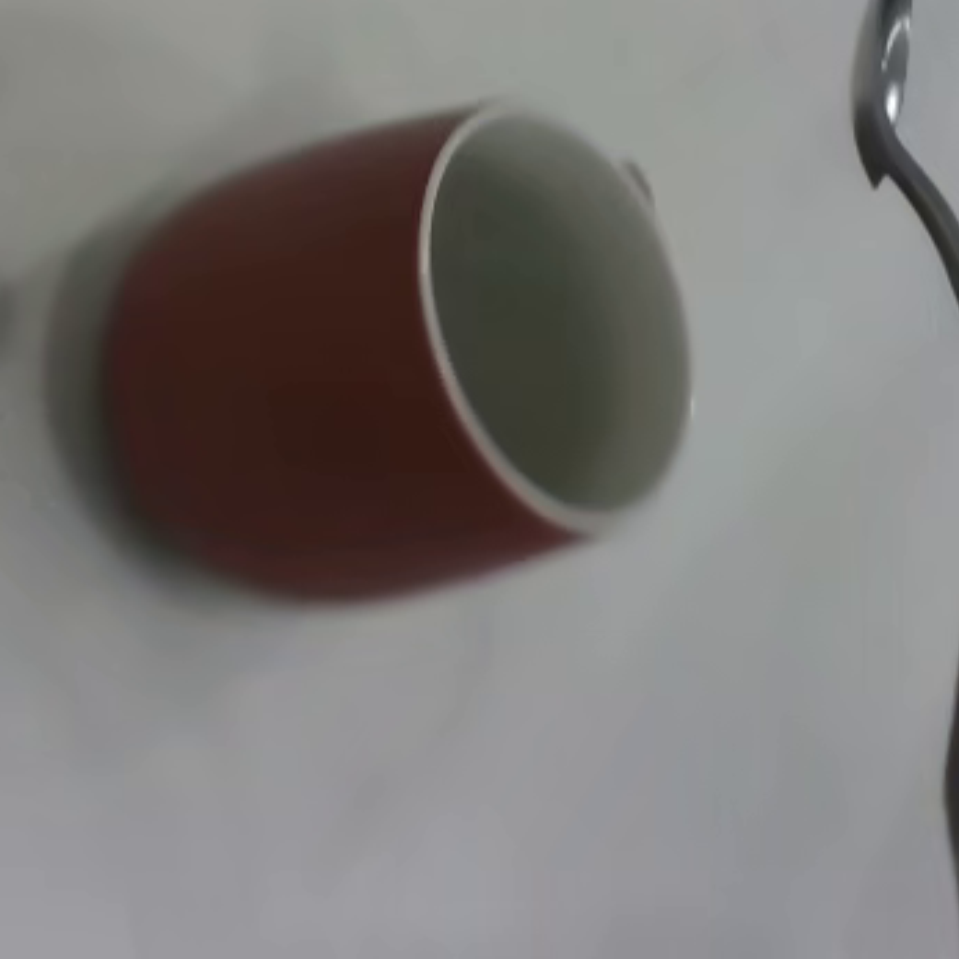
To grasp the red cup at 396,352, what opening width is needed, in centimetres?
11.4cm
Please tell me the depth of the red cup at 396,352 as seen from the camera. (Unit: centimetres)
27.8cm
